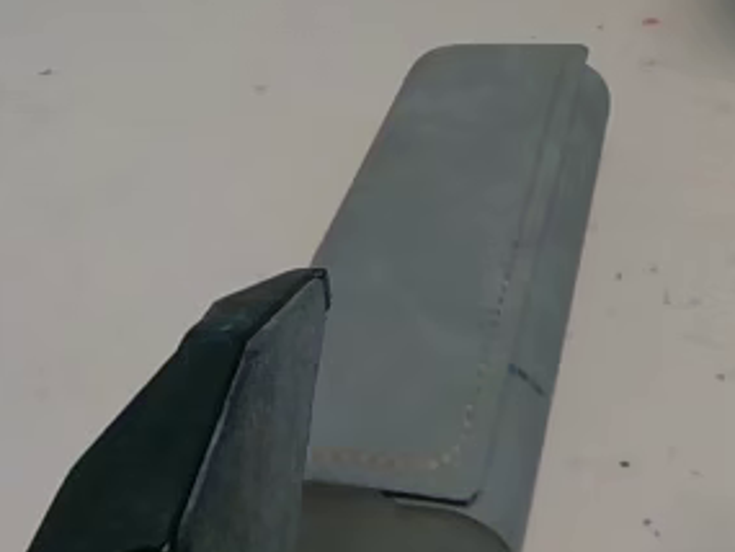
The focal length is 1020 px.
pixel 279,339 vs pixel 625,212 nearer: Pixel 279,339.
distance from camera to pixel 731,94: 293 mm.
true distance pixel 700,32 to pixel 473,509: 216 mm.
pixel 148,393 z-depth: 96 mm.
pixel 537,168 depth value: 234 mm.
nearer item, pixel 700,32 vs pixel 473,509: Pixel 473,509.
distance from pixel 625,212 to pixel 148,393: 185 mm.
